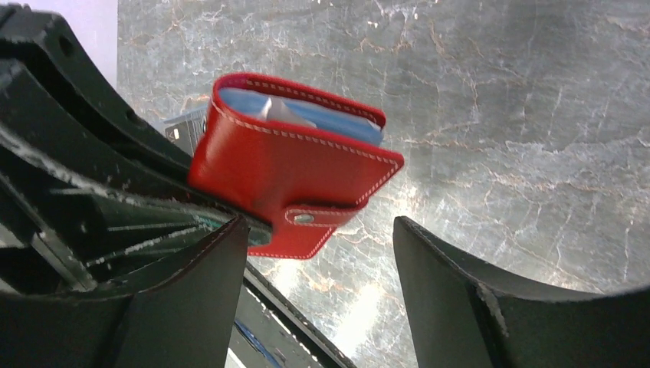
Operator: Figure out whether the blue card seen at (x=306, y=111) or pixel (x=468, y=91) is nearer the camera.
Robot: That would be the blue card seen at (x=306, y=111).
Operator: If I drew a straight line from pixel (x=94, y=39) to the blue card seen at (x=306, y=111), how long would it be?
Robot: 60.9 centimeters or so.
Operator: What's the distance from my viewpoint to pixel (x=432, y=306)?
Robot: It's 9.5 centimeters away.
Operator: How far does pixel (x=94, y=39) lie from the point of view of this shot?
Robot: Approximately 54.8 centimeters.
